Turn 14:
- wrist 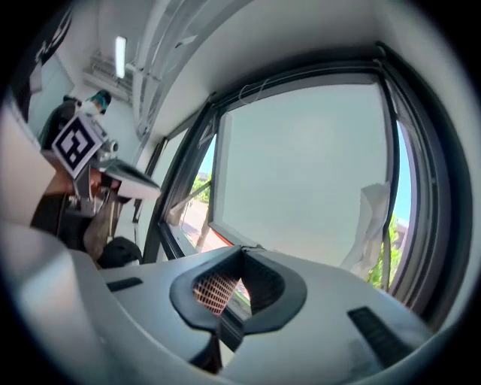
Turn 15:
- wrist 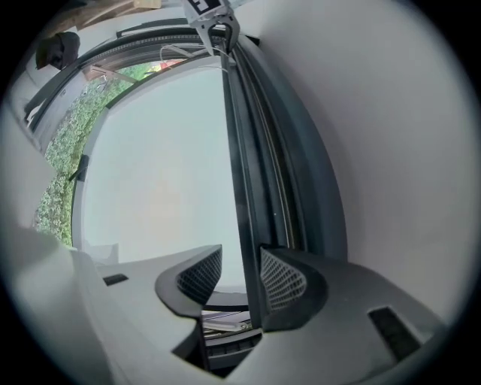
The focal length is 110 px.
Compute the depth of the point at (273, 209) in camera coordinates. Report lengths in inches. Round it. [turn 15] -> 4 inches
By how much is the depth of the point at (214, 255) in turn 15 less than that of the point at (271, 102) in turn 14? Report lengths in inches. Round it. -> 14 inches
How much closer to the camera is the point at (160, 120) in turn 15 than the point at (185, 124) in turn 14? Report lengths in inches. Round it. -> 30 inches
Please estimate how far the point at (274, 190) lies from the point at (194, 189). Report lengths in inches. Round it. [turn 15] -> 7 inches
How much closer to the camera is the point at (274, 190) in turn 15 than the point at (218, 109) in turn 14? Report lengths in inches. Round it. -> 19 inches
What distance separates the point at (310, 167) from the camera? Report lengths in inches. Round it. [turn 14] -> 14 inches
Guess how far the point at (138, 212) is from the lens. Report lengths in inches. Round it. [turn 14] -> 65 inches
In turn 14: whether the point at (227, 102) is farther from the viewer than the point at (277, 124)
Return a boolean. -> true
